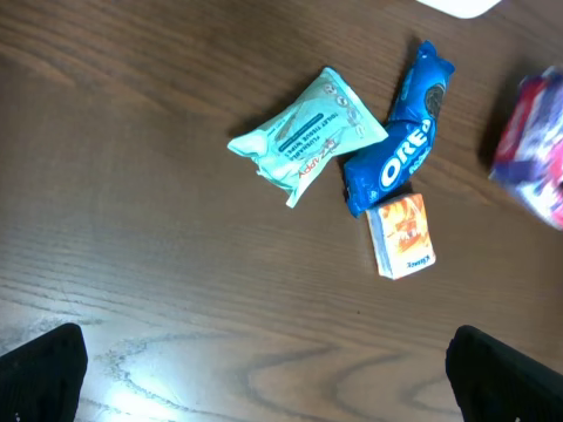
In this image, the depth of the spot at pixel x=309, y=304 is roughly 37 centimeters.
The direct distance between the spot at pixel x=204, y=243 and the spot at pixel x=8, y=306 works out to 16 centimeters.
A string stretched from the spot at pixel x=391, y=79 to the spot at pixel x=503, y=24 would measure 17 centimeters.
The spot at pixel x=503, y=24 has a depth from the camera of 44 centimeters.
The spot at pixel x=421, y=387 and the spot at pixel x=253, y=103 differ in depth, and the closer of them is the spot at pixel x=253, y=103.
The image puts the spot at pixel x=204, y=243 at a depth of 33 centimeters.
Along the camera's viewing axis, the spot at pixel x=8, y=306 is 28 centimeters out.
